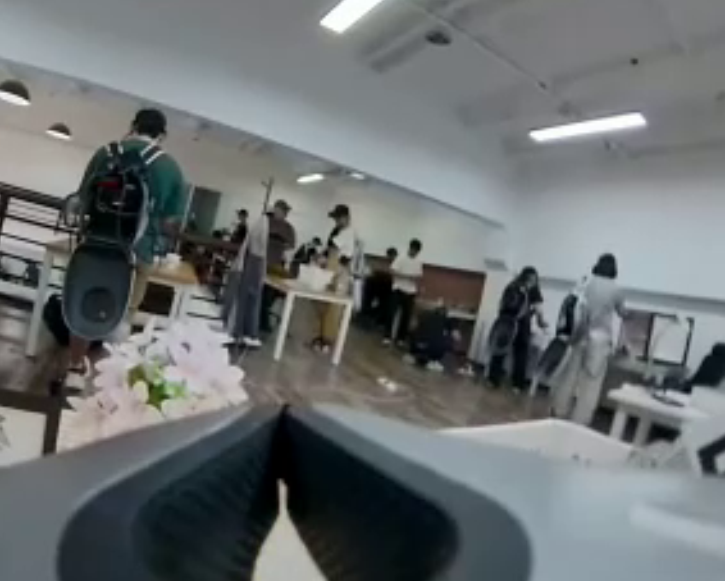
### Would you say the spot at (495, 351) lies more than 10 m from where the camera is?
No

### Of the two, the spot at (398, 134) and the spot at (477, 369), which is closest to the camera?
spot at (398, 134)

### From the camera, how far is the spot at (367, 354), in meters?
4.59

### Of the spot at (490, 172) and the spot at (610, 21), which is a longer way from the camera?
spot at (490, 172)

